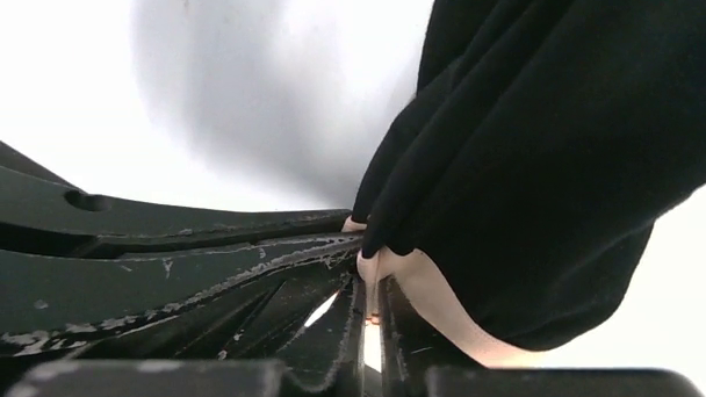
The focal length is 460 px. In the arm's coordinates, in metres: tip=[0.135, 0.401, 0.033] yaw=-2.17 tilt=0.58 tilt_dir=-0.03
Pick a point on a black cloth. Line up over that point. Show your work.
Black cloth: at (557, 159)
Where the gripper would land: (380, 267)
Gap right in the image ≈ 0.052 m
Gap up in the image ≈ 0.041 m
Image right, in the arm's axes = (cos(yaw), sin(yaw)) = (cos(-2.17), sin(-2.17)) = (-0.564, -0.826)
Image up, in the arm's axes = (-sin(yaw), cos(yaw)) = (0.826, -0.564)
Move = gap right × image right + gap up × image up = 0.052 × (-0.564, -0.826) + 0.041 × (0.826, -0.564) = (0.005, -0.066) m
Target = tip + move = (0.135, 0.401) + (0.005, -0.066) = (0.140, 0.335) m
Distance to move = √(0.005² + (-0.066)²) = 0.066 m
Lined up before the move (within 0.02 m)? 0.066 ≥ 0.02, so no
